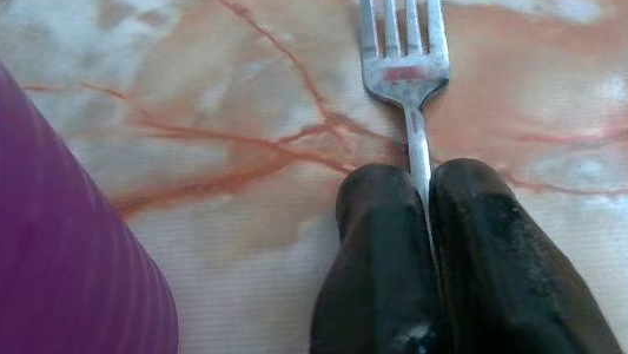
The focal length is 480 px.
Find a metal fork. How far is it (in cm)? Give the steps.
Pixel: (403, 79)
Edge pixels: (363, 77), (448, 70)
Size in pixels = sqrt((448 - 363)**2 + (77 - 70)**2) = 85 px
Actual size ~ 2.3 cm
Distance from the camera = focal length * actual size / size in pixels = 480 * 2.3 / 85 = 13.0 cm
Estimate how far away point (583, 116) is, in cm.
12.1
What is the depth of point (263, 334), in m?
0.099
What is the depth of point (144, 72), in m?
0.139
